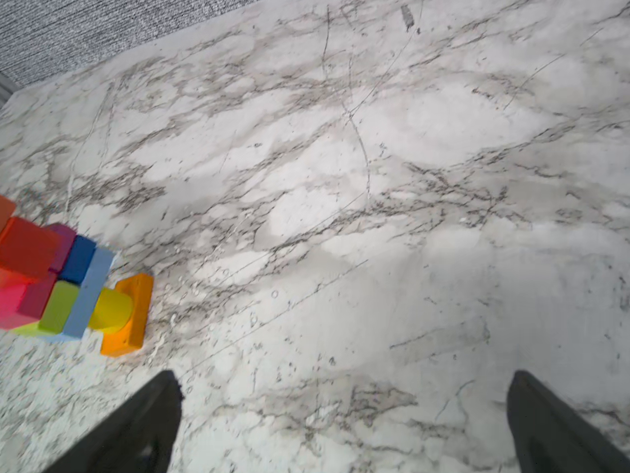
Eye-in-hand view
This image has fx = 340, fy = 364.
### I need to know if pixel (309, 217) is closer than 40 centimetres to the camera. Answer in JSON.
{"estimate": true}

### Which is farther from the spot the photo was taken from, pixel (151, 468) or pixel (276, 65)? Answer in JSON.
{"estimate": "pixel (276, 65)"}

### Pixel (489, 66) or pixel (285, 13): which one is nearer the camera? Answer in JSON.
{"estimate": "pixel (489, 66)"}

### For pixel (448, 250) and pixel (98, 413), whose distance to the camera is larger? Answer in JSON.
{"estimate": "pixel (98, 413)"}

